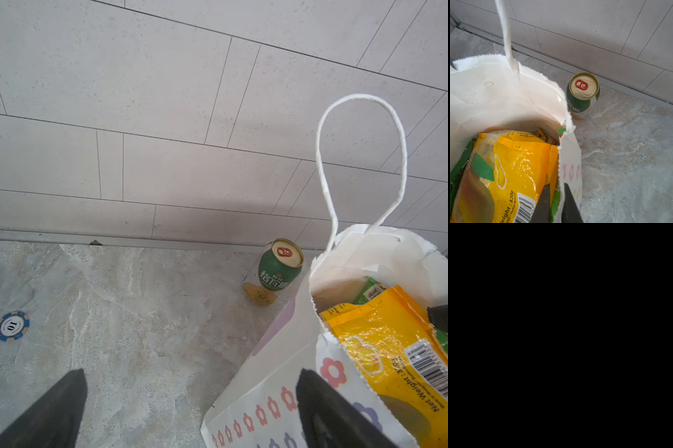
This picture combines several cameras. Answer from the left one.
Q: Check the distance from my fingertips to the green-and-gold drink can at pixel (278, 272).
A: 0.329 m
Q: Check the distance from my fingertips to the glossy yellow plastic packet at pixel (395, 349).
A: 0.257 m
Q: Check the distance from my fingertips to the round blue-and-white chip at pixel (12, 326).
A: 0.368 m
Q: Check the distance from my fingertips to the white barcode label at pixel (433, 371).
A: 0.273 m
